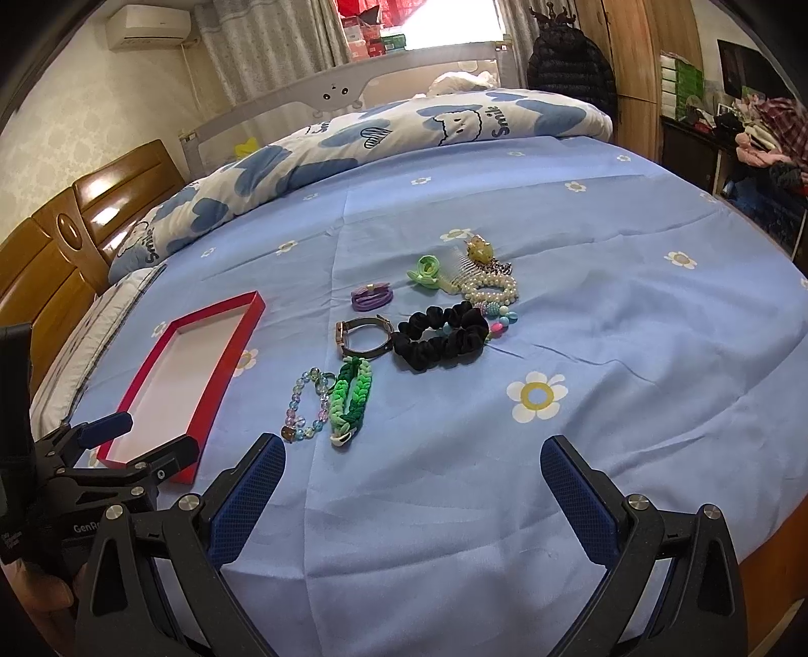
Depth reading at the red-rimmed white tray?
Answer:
The red-rimmed white tray sits about 331 mm away.
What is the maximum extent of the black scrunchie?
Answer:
close to 86 mm
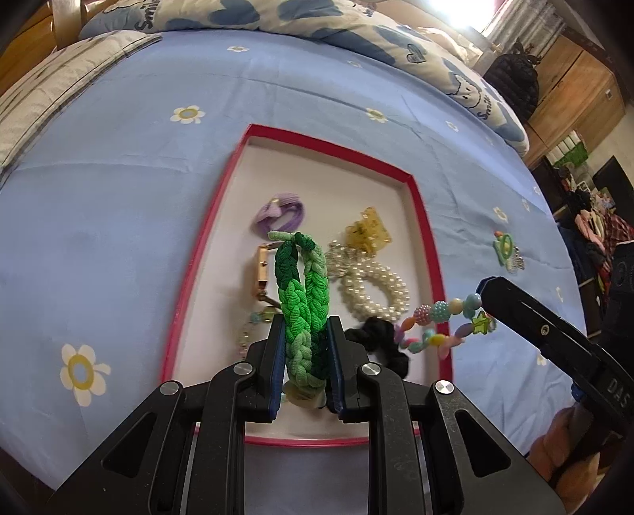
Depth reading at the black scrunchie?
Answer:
The black scrunchie sits about 176 mm away.
